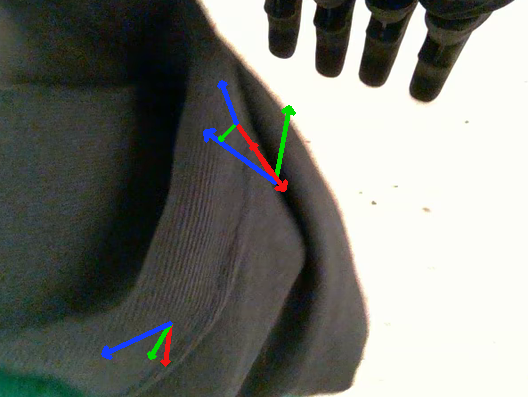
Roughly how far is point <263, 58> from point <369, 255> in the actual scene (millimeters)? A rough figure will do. Roughly 352mm in a straight line.
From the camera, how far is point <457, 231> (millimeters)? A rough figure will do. 484mm, roughly.
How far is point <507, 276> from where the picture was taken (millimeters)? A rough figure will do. It's about 464mm away.
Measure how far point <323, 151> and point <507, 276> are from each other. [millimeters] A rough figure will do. Roughly 304mm.
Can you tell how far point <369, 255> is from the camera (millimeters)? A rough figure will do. Looks like 498mm.
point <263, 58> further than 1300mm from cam No
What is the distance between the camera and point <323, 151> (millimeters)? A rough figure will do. About 532mm.
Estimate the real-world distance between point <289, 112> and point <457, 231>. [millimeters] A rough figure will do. It comes to 300mm.
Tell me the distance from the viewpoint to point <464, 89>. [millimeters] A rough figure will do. Roughly 513mm from the viewpoint.
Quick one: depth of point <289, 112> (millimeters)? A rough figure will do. It's about 548mm away.
